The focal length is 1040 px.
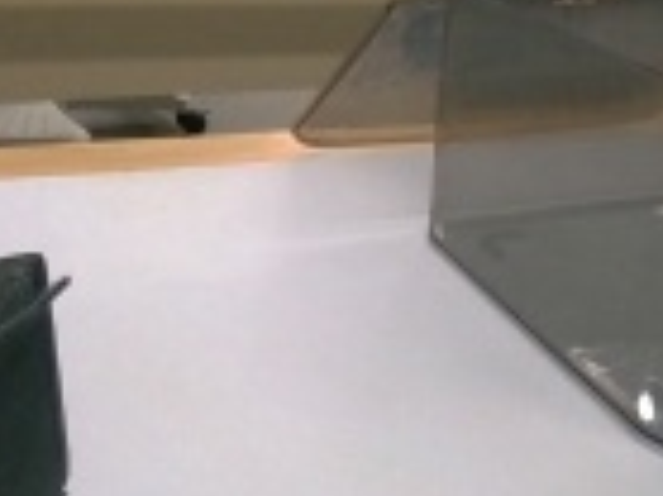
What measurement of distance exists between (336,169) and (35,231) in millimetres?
135

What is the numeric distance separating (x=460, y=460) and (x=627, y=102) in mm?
103

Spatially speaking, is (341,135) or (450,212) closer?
(450,212)

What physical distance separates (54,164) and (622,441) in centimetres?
31.7

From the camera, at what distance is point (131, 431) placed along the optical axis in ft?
0.896

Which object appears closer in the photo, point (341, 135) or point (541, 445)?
point (541, 445)

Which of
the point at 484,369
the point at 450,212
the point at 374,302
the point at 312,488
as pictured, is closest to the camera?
the point at 312,488

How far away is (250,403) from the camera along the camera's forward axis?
11.33 inches

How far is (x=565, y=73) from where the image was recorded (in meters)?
0.289

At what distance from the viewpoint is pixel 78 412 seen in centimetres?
28.0

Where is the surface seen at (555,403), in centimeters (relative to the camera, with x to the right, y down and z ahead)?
(6.5, 4.5, 29.4)

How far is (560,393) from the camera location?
0.983 ft

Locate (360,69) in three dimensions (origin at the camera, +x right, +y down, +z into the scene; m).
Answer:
(0.013, -0.075, 0.431)

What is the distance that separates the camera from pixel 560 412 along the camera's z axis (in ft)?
0.955

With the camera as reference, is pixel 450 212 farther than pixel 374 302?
Yes

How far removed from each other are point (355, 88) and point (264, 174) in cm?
5.4

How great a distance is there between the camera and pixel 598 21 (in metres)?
0.396

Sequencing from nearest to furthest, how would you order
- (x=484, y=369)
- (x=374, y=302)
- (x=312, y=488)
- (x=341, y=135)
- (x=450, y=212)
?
1. (x=312, y=488)
2. (x=484, y=369)
3. (x=374, y=302)
4. (x=450, y=212)
5. (x=341, y=135)

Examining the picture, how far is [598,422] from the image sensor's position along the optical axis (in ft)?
0.941

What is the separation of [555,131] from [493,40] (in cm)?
4.5

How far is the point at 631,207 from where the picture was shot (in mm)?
268

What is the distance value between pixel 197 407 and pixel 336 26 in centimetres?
134.8

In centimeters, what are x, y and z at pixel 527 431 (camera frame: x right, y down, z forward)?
(5.4, 5.0, 28.1)
